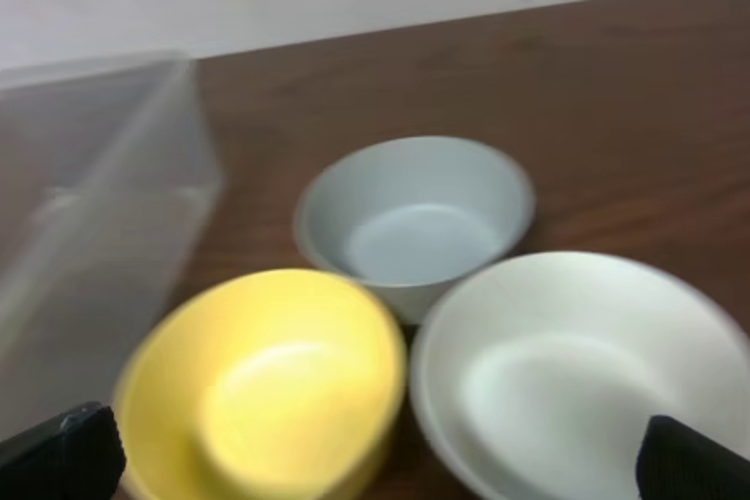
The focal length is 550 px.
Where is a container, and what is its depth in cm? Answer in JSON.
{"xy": [571, 345], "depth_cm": 25.1}
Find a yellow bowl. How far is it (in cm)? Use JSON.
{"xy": [260, 390], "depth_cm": 27.0}
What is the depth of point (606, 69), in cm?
43.6
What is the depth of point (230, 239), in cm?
36.2
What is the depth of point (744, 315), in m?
0.256
